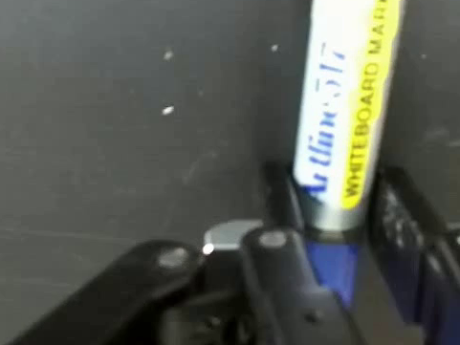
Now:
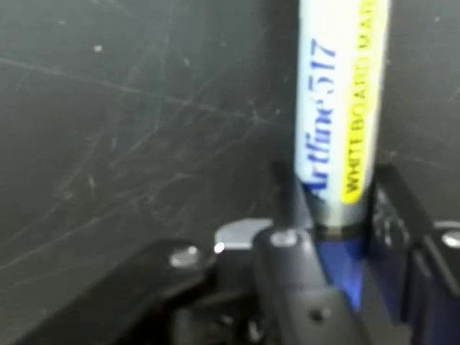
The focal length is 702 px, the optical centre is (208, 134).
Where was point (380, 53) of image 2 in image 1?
moved
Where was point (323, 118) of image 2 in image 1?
moved
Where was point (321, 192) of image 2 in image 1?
moved
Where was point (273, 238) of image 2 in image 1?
on the gripper
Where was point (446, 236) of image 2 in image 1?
on the gripper
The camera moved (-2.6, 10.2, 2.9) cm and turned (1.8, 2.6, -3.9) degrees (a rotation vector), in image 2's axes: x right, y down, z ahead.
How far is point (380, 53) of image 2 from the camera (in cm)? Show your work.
Match in image 1: it moved, so can't triangulate
Depth by eye ≈ 14.6 cm
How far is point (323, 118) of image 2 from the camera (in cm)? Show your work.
Match in image 1: it moved, so can't triangulate
Depth by eye ≈ 14.9 cm
